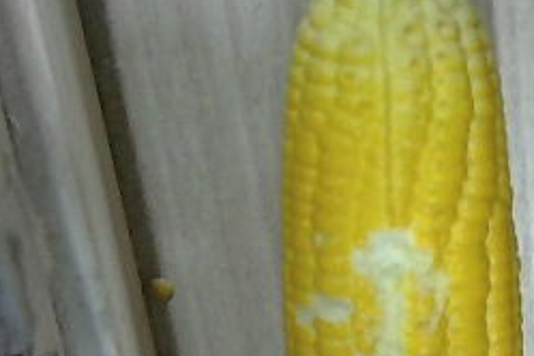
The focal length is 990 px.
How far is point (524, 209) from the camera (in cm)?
22.6
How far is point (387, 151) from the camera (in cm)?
17.4
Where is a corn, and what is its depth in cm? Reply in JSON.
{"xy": [399, 245], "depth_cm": 17.6}
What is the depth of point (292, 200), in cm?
18.2
